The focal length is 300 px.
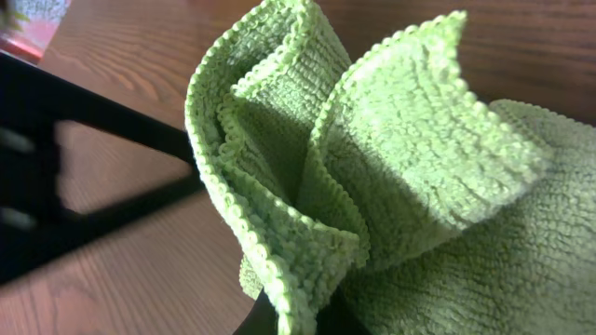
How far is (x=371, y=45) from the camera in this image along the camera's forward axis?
184mm

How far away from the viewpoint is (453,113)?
79 millimetres

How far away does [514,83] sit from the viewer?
0.136 metres

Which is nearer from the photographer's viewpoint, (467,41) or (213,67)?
(213,67)

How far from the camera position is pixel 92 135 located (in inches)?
14.29

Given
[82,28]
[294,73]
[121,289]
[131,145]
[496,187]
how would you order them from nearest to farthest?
[496,187], [294,73], [121,289], [131,145], [82,28]

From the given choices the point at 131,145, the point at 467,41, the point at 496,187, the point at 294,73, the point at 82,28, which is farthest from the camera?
the point at 82,28

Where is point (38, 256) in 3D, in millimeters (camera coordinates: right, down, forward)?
(-70, 25, 81)

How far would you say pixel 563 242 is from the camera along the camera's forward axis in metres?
0.101

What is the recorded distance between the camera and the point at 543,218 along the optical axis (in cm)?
10.4

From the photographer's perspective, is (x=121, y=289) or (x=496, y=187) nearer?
(x=496, y=187)

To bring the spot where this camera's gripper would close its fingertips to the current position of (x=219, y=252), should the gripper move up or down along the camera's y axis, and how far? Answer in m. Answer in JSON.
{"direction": "down", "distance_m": 0.022}

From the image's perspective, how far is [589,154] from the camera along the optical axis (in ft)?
0.336

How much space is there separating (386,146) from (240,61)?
6.0 centimetres

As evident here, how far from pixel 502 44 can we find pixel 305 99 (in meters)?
0.109

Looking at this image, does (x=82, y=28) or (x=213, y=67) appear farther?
(x=82, y=28)

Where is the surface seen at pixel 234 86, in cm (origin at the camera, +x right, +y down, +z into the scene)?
(-2.2, -2.9, 10.8)

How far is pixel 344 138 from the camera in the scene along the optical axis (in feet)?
0.320

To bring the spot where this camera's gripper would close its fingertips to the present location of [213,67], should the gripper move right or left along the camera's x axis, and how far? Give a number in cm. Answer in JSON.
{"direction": "left", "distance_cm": 2.8}

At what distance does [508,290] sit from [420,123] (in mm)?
73

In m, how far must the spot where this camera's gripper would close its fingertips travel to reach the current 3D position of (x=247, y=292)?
0.095

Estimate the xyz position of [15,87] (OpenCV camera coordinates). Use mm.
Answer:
(-75, -21, 80)

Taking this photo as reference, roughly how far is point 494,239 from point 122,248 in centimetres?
27.4

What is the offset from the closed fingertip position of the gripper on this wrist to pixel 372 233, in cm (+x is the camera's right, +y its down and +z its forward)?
(2.7, -1.2, 0.9)

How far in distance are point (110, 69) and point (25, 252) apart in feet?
1.280

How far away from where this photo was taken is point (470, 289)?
11.1 centimetres

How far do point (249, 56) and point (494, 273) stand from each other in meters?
0.119
